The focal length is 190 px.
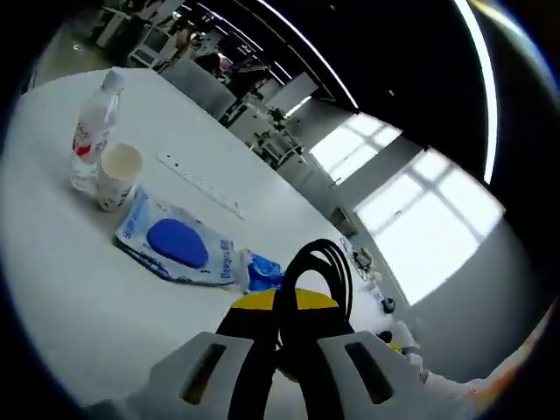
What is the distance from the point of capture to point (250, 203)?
1.878ft

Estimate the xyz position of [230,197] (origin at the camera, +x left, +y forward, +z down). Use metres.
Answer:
(0.152, 0.497, -0.030)

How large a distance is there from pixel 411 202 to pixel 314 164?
2.44 m

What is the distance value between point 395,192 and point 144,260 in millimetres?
2959

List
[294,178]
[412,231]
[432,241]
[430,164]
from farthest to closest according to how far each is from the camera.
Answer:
[294,178] → [430,164] → [412,231] → [432,241]

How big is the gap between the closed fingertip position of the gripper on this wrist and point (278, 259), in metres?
0.38

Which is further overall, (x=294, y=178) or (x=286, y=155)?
(x=294, y=178)

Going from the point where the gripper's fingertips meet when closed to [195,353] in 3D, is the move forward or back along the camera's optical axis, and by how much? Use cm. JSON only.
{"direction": "back", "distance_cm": 8.0}

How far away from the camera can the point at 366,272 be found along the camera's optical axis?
141.3 centimetres

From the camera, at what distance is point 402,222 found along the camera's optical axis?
2173mm

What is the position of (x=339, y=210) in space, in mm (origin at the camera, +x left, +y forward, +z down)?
(-711, 2345, 32)

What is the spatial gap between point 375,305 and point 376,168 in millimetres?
2500

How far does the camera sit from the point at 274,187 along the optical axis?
86.9 cm

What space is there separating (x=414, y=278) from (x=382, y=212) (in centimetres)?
111.2

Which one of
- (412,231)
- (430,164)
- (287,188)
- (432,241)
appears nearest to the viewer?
(287,188)

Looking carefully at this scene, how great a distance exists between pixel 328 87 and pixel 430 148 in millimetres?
3575

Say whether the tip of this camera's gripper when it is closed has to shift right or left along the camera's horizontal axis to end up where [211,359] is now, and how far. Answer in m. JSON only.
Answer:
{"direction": "left", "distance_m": 0.023}

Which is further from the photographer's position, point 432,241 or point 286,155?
point 286,155

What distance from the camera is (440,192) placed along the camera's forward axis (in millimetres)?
1908

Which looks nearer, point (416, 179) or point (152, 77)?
point (152, 77)

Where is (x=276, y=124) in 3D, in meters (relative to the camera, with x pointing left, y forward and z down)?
(0.181, 3.329, -1.612)

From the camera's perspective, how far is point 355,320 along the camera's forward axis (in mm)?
624

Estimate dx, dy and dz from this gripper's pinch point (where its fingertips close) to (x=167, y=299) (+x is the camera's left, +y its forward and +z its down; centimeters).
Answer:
(15.4, 6.3, 7.2)

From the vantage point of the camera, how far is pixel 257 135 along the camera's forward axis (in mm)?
3080

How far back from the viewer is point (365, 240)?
2420 mm

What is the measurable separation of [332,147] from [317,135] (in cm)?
91.1

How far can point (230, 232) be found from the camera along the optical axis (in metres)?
0.40
